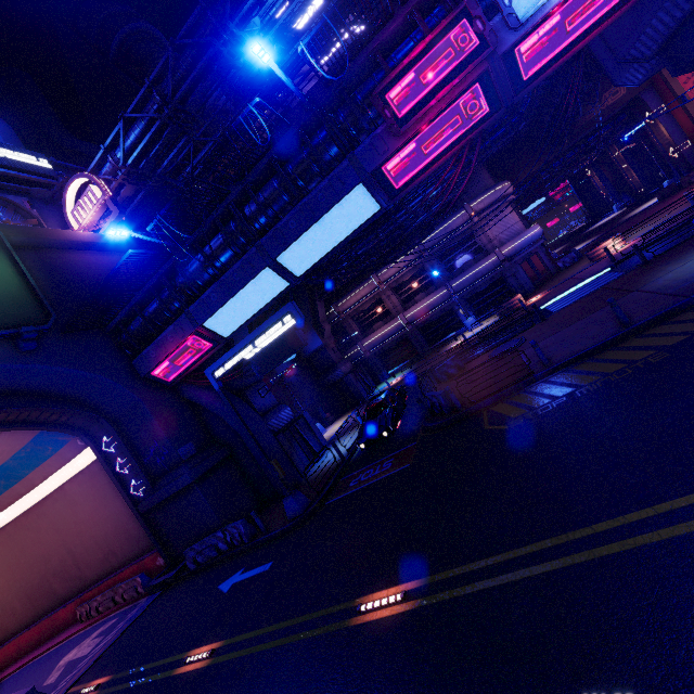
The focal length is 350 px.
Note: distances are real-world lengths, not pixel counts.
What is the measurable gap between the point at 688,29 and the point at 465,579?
59.7 feet

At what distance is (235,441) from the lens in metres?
19.3

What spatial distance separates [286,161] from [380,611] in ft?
49.6

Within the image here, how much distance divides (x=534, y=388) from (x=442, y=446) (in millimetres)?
3755

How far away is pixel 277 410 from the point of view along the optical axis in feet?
72.6

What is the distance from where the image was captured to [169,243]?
1465 cm

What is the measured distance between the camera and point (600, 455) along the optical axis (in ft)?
23.5

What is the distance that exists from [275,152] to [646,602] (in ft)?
49.9

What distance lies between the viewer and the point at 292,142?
13227 mm

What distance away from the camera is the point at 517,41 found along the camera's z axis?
1028cm

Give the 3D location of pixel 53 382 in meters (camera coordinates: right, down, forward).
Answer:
(-13.59, 1.63, 16.08)

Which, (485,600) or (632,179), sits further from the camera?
(632,179)

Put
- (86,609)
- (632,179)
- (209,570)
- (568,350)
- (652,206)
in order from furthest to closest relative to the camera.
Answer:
(632,179) → (652,206) → (86,609) → (209,570) → (568,350)

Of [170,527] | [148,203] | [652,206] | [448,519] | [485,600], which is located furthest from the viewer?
[652,206]

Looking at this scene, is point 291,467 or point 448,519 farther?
point 291,467

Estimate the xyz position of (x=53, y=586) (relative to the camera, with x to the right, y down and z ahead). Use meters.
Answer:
(-18.83, 15.35, 22.28)

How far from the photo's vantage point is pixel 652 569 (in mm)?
4633

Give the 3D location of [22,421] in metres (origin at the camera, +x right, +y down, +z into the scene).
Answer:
(-16.03, 3.67, 17.12)

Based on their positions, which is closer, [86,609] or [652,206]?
[86,609]

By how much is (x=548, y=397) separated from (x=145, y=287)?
57.2ft

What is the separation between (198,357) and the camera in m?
17.8

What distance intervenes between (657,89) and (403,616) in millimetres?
44881

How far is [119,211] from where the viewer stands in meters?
20.5
